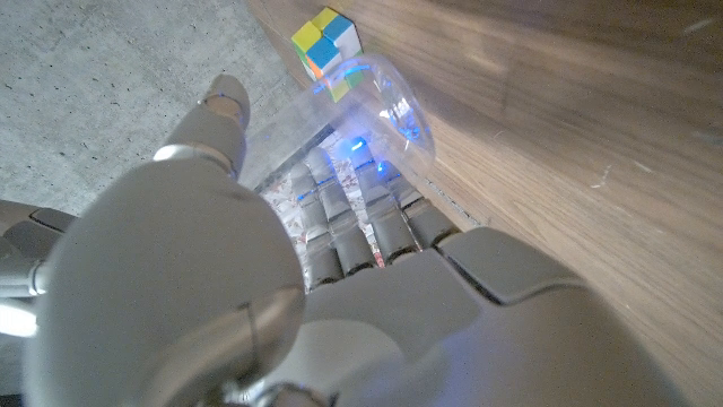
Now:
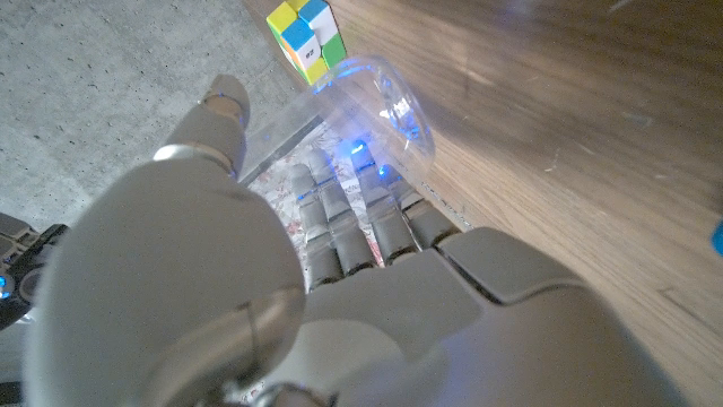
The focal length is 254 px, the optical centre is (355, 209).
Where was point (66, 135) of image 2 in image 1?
[89, 151]
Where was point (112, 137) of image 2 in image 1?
[132, 152]
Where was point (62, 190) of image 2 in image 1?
[84, 204]
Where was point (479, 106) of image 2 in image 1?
[517, 122]
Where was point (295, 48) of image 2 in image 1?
[320, 66]
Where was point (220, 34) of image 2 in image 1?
[236, 51]
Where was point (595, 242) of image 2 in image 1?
[647, 260]
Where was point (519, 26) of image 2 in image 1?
[572, 45]
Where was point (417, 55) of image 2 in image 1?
[449, 72]
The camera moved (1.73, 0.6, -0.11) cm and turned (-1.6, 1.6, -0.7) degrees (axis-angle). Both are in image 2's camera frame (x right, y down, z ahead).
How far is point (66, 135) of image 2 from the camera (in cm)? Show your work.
In image 1: (89, 151)
Lens distortion: small
Without the rotation = (89, 151) rotated by (1.6, -1.6, 0.7) degrees = (72, 138)
Disparity in x = 72 − 66 = 6 px, too small to triangulate
Estimated depth ≈ 64.3 cm
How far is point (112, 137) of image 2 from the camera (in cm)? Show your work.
In image 1: (132, 152)
Lens distortion: small
Without the rotation = (132, 152) rotated by (1.6, -1.6, 0.7) degrees = (118, 140)
Disparity in x = 118 − 112 = 6 px, too small to triangulate
Estimated depth ≈ 69.7 cm
